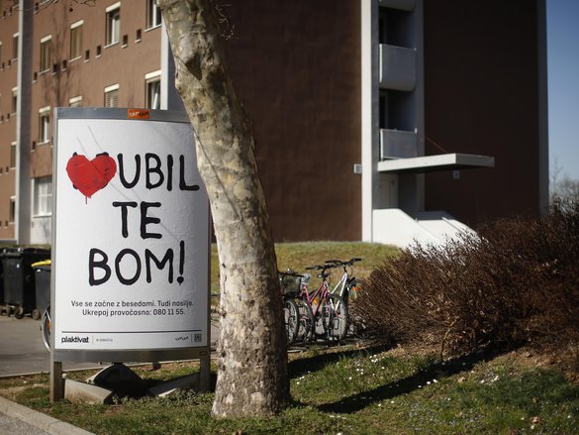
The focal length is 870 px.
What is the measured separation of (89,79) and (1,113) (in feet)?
39.2

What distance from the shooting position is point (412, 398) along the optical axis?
7.39 m

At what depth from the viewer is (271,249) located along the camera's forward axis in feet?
23.3

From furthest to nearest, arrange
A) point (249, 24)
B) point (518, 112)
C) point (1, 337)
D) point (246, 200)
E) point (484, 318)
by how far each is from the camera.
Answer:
point (518, 112)
point (249, 24)
point (1, 337)
point (484, 318)
point (246, 200)

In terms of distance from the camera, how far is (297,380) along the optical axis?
8.91 m

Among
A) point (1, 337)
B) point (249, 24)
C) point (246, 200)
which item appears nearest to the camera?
point (246, 200)

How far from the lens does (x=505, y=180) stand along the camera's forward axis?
113ft

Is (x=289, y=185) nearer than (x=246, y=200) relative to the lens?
No

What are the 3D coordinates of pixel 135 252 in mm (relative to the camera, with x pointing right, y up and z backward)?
(-1487, -334, -8341)

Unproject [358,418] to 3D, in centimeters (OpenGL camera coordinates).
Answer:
(56, -162, -697)

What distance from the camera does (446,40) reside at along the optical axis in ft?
109

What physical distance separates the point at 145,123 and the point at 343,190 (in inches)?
873

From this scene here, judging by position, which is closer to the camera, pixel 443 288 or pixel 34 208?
pixel 443 288

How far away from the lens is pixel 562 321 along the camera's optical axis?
7.02 m

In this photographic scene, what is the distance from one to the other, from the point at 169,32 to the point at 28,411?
3569mm

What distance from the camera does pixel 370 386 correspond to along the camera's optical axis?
8103mm

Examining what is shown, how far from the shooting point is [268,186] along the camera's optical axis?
28655 millimetres

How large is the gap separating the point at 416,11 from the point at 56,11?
15.3m

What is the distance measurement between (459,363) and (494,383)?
1.04 m

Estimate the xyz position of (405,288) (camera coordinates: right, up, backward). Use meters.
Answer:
(1.27, -0.78, -9.49)

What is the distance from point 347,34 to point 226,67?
961 inches

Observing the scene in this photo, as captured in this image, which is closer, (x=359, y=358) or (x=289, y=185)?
(x=359, y=358)

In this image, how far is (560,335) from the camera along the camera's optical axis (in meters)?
7.01
